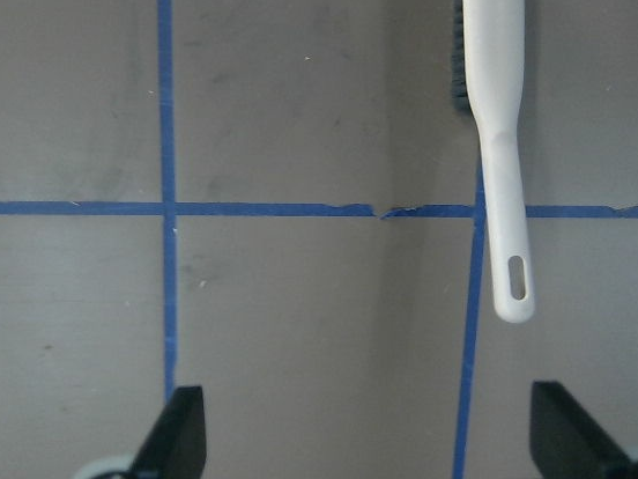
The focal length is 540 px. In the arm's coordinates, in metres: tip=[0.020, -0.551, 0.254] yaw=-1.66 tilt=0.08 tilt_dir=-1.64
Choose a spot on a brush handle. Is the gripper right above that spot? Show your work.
Brush handle: pixel (511, 264)
Where the gripper would land: (317, 246)
Offset right in the image ~ 0.128 m
Offset up in the image ~ -0.007 m
Image right, in the arm's axes = (cos(yaw), sin(yaw)) = (cos(-1.66), sin(-1.66)) = (-0.089, -0.996)
Image up, in the arm's axes = (-sin(yaw), cos(yaw)) = (0.996, -0.089)
Move = offset right * image right + offset up * image up = 0.128 * (-0.089, -0.996) + (-0.007) * (0.996, -0.089) = (-0.018, -0.127) m
New position = tip + move = (0.020, -0.551) + (-0.018, -0.127) = (0.002, -0.678) m
Length of the move = sqrt((-0.018)**2 + (-0.127)**2) = 0.128 m
Lined up (within 0.02 m)? 0.128 >= 0.02, so no
